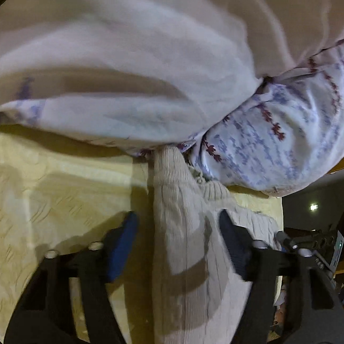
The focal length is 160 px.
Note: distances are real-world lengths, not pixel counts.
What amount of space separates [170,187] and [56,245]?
0.089 m

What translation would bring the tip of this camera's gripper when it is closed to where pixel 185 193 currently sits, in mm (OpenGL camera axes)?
(5, 21, 14)

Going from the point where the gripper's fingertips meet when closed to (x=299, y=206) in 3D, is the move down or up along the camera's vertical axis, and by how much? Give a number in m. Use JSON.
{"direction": "down", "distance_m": 0.679}

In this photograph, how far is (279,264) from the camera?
0.057 metres

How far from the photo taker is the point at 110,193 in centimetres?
11.2

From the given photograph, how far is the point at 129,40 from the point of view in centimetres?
4.2

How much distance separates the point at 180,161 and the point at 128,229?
6.5 centimetres

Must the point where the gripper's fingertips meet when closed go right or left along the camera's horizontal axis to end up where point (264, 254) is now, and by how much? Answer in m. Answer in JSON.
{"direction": "right", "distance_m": 0.041}

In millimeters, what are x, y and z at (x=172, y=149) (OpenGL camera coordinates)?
(0, 18, -128)

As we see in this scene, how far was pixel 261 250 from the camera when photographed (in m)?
0.069

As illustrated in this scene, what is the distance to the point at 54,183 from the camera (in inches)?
3.33

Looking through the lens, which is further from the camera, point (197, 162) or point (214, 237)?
point (197, 162)

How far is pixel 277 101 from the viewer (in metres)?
0.112

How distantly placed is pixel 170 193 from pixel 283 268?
0.086 m

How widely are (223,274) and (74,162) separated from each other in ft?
0.445

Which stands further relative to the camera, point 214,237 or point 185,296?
point 214,237

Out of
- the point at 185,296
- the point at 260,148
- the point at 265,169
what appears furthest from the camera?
the point at 265,169

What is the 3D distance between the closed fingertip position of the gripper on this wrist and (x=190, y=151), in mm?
61

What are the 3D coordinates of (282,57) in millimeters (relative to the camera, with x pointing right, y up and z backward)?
(72, 76, -69)

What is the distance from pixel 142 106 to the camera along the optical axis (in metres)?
0.071

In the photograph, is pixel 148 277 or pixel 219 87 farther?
pixel 148 277

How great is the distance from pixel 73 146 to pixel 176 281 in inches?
4.55

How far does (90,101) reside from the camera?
0.060 m

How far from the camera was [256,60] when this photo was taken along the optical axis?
74 mm

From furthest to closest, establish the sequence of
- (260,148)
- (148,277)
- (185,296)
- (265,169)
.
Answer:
(265,169) > (260,148) > (148,277) > (185,296)

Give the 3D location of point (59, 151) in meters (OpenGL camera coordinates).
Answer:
(-0.076, 0.014, -0.091)

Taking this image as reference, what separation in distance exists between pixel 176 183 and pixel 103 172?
0.176 feet
